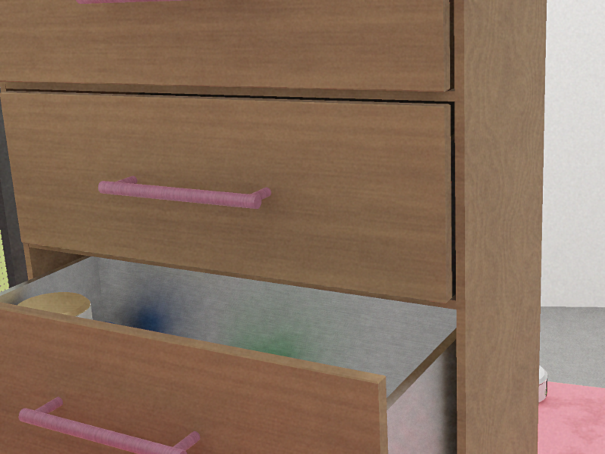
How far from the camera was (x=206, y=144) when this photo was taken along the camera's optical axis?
764mm

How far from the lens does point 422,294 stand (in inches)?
27.56

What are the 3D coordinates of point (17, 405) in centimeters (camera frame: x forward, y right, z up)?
(78.9, -24.7, -15.5)

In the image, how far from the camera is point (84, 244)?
868 millimetres

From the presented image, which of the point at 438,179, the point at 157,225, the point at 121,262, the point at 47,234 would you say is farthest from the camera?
the point at 121,262

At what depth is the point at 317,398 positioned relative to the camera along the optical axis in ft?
2.044

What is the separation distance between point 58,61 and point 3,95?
0.083m

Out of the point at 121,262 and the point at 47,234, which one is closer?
the point at 47,234

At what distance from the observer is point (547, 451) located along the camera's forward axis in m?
1.104

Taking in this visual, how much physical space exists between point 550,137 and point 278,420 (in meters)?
3.120

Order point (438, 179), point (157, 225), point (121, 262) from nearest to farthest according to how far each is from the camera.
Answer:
point (438, 179) → point (157, 225) → point (121, 262)

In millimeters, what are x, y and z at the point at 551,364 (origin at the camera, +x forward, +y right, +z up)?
(3241, 884, -487)

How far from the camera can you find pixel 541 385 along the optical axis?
47.66 inches

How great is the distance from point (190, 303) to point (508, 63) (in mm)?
411

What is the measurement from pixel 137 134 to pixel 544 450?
0.640 m

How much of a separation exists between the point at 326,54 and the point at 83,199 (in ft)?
0.972

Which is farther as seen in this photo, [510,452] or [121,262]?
[121,262]

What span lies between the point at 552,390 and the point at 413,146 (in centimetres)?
70.0

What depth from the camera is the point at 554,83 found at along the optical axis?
3.506 metres

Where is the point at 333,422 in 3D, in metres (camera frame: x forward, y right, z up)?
(0.622, 0.021, -0.133)

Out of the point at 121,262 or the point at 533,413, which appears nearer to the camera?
the point at 533,413

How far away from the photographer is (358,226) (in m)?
0.712

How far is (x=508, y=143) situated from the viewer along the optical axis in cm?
75.3
